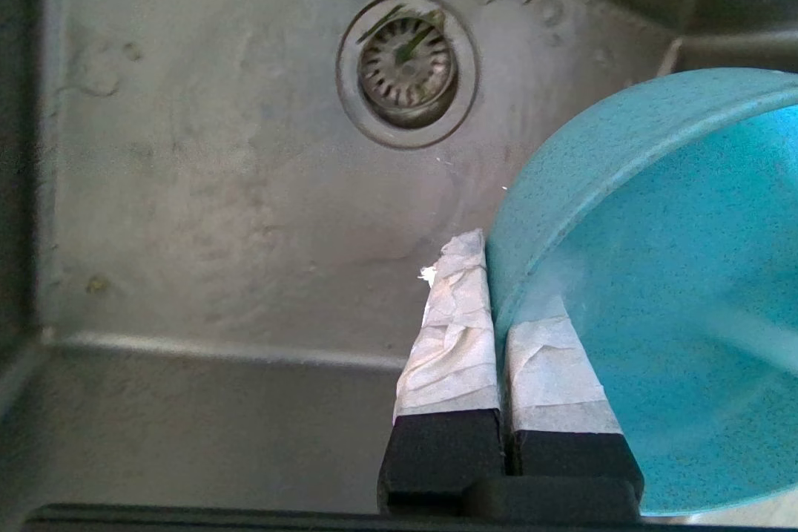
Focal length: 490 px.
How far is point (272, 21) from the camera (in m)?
0.327
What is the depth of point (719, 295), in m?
0.153
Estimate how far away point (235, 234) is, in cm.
37.4
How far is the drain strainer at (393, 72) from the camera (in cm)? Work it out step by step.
Real size ≈ 10.8 cm
Edges: (337, 72), (475, 72)
Size in pixels = 475 − 337 = 138 px
Depth = focal length × real size / size in pixels = 490 × 10.8 / 138 = 38.3 cm
